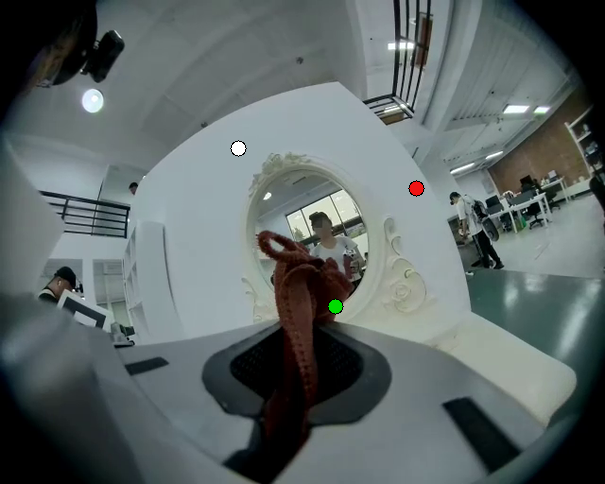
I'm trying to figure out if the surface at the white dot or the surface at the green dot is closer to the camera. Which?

The surface at the green dot

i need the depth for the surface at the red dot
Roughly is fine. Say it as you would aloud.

Thirty-eight centimetres

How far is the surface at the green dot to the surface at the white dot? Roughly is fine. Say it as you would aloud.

Eighty-three centimetres

